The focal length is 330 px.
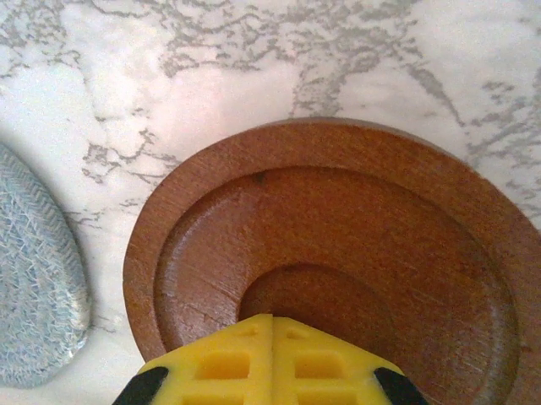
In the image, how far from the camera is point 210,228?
3.32 inches

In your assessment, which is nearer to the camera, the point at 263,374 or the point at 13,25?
the point at 263,374

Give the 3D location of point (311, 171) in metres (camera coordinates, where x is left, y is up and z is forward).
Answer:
(-0.009, 0.007, 0.073)

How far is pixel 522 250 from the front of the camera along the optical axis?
0.066 m

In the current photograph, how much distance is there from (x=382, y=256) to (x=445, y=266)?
0.013 meters

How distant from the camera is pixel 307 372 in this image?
7.2 cm

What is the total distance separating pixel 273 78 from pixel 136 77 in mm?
37

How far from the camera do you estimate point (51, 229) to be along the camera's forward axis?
10.3 cm

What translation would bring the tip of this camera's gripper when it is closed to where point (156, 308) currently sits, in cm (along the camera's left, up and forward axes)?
(3.4, 0.6, 0.3)

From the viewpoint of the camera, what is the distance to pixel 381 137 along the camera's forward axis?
0.066m

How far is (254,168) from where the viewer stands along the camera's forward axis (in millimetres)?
74

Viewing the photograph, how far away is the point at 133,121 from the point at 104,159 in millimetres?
16

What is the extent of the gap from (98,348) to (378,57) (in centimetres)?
13.3

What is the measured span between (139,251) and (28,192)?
0.144 feet

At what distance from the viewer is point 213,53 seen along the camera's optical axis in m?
0.078

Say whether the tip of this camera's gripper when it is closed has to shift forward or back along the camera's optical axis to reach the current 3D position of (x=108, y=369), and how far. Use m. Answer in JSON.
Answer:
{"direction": "forward", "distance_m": 0.033}

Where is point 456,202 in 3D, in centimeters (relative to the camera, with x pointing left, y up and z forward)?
(-3.7, 0.0, 6.6)

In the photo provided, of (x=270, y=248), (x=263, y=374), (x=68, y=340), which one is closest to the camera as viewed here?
(x=263, y=374)

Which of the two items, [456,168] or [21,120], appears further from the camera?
[21,120]

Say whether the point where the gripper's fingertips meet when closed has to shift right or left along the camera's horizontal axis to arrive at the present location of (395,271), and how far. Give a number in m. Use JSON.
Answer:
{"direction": "right", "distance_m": 0.028}

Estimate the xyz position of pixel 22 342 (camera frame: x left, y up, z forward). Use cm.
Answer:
(9.7, -5.3, 12.8)

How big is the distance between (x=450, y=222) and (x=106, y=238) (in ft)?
0.319

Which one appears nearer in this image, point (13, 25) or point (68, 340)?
point (13, 25)

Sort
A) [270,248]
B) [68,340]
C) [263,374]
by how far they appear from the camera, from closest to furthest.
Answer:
[263,374]
[270,248]
[68,340]

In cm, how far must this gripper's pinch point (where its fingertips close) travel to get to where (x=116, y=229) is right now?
5.7

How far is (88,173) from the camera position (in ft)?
0.325

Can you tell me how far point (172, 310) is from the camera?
9.6 cm
